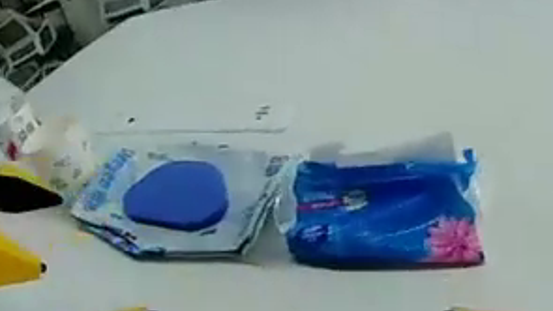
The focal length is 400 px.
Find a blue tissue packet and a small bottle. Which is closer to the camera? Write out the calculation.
Blue tissue packet: pixel (385, 214), depth ≈ 25.8 cm
Small bottle: pixel (15, 126), depth ≈ 36.2 cm
Comparison: 25.8 < 36.2
Closer to the camera: blue tissue packet
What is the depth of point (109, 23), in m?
2.839
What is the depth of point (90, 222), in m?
0.340
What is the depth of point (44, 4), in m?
3.614
